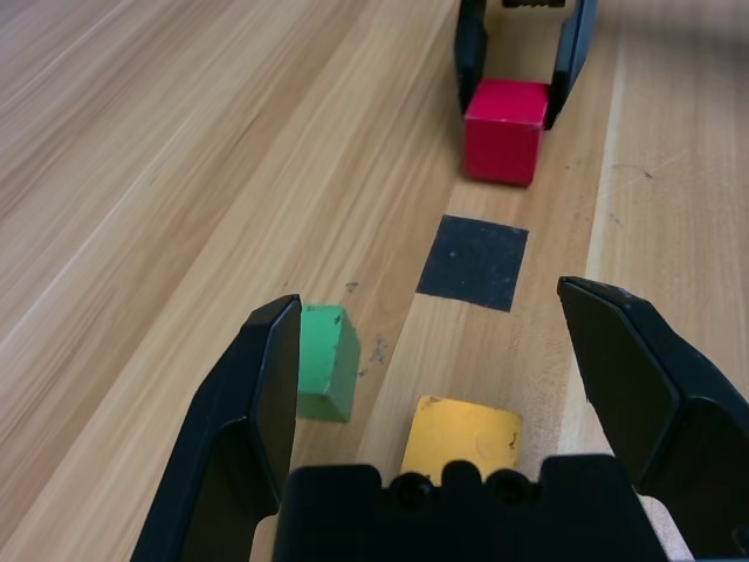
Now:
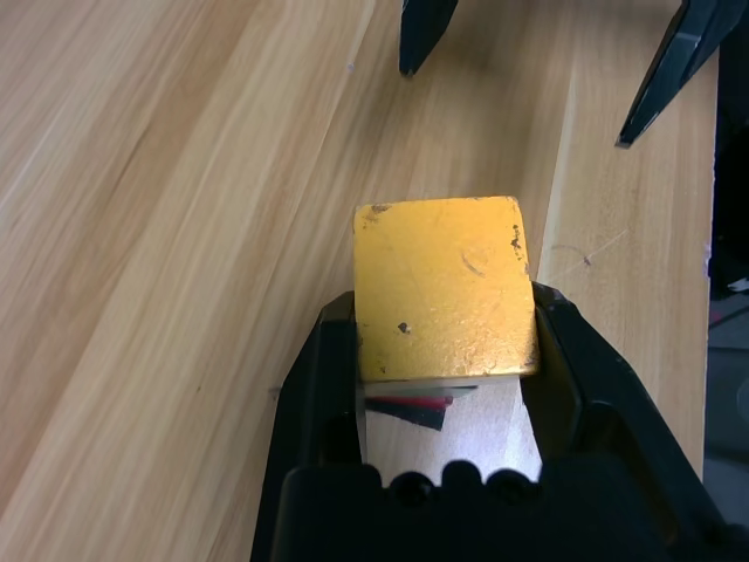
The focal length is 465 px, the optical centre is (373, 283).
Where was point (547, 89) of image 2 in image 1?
[596, 58]
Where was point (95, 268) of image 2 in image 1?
[209, 205]
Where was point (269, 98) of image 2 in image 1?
[355, 87]
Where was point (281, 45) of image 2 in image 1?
[365, 54]
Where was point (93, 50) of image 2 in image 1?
[224, 72]
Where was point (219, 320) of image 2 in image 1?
[306, 235]
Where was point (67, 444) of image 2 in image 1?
[172, 327]
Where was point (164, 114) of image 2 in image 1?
[272, 104]
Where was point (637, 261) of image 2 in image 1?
[702, 172]
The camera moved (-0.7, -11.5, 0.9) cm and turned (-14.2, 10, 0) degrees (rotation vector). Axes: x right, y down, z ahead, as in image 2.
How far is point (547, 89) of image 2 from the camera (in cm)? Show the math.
Match in image 1: (596, 58)
Lens distortion: small
Corrected for the turn = (596, 58) rotated by (14.2, -10, 0) degrees = (530, -83)
Disparity in y = -83 - 89 = -172 px
Pixels from centre = -83 - 283 = -366 px
Depth = (focal length * move down - pixels from centre * move ahead) / disparity = (465 * (-11.5) - (-366) * 0.9) / (-172) = (-5347.5 - (-329.4)) / (-172) = -5018.1 / (-172) = 29.2 cm
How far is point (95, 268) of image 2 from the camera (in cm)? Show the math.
Match in image 1: (209, 205)
Lens distortion: small
Corrected for the turn = (209, 205) rotated by (14.2, -10, 0) degrees = (92, 65)
Disparity in y = 65 - 268 = -203 px
Pixels from centre = 65 - 283 = -218 px
Depth = (focal length * move down - pixels from centre * move ahead) / disparity = (465 * (-11.5) - (-218) * 0.9) / (-203) = (-5347.5 - (-196.2)) / (-203) = -5151.3 / (-203) = 25.4 cm
